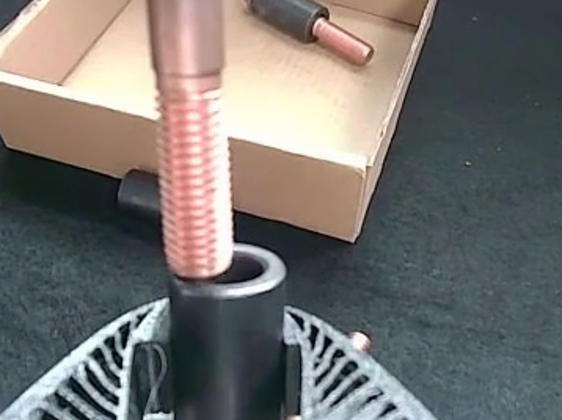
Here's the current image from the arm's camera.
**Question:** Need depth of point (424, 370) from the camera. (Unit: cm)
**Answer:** About 24.6 cm.

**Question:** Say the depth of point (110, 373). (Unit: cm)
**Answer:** I'd say 10.6 cm.

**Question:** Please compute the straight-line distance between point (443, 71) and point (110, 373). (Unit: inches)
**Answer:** It's about 11.1 in.

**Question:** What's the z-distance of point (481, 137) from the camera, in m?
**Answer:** The depth is 0.321 m.

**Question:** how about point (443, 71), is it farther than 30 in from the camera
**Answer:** No.

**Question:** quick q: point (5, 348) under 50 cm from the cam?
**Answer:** Yes.

